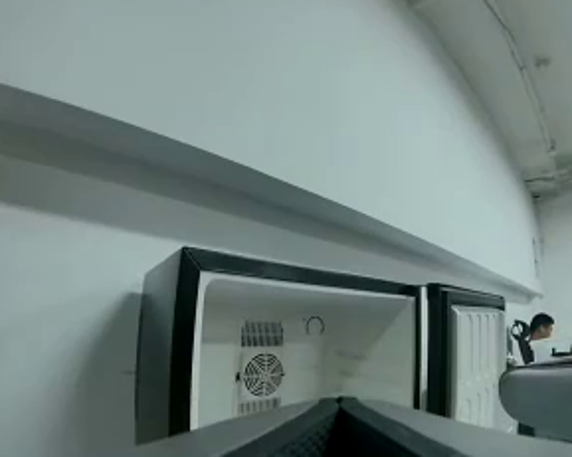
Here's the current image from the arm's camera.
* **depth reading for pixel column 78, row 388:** 46 centimetres
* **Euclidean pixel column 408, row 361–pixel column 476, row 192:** 152 centimetres
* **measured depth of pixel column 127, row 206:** 59 centimetres
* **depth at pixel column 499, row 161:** 224 centimetres
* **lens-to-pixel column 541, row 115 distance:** 216 centimetres
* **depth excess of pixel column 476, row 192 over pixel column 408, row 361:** 112 centimetres
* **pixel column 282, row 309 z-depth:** 57 centimetres
